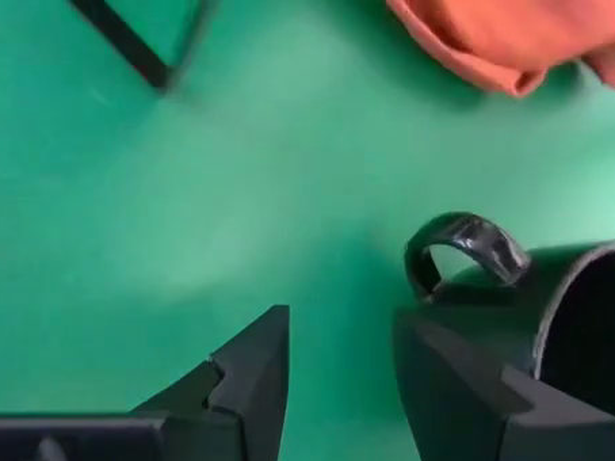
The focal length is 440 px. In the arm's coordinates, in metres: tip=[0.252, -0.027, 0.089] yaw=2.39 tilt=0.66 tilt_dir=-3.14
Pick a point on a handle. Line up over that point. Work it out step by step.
Handle: at (468, 247)
Spot straight below the gripper: (220, 308)
Gap right in the picture ≈ 0.076 m
Gap up in the picture ≈ 0.024 m
Picture right, in the arm's axes = (cos(yaw), sin(yaw)) = (cos(2.39), sin(2.39)) = (-0.731, 0.683)
Picture up, in the arm's axes = (-sin(yaw), cos(yaw)) = (-0.683, -0.731)
Move = gap right * picture right + gap up * picture up = 0.076 * (-0.731, 0.683) + 0.024 * (-0.683, -0.731) = (-0.072, 0.034) m
New position = tip + move = (0.252, -0.027) + (-0.072, 0.034) = (0.180, 0.007) m
Distance to move = sqrt((-0.072)^2 + 0.034^2) = 0.080 m
Lined up to begin with (within 0.02 m)? 0.080 >= 0.02, so no
